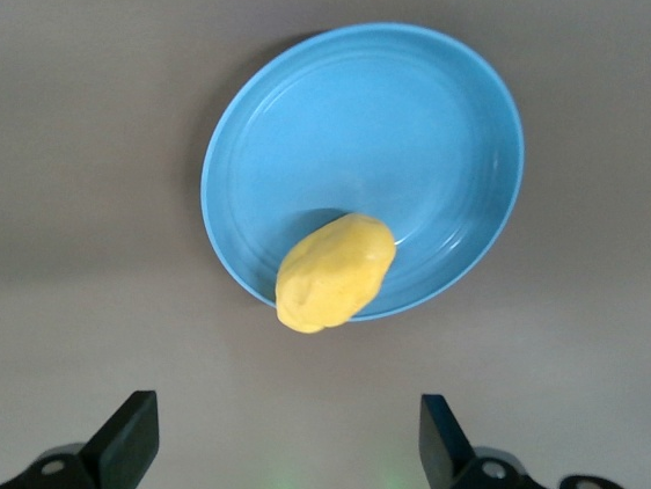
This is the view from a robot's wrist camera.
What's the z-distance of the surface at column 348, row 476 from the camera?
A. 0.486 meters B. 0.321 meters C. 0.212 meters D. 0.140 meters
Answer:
A
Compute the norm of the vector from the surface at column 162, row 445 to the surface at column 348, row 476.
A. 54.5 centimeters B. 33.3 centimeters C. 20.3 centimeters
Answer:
C
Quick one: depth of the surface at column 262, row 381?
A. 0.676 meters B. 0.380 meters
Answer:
B
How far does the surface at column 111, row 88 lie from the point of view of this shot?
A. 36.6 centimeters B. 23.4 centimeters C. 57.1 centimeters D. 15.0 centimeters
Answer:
B
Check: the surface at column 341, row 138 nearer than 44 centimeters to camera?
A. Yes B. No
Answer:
A
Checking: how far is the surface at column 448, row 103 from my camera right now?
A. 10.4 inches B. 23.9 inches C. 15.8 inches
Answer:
A
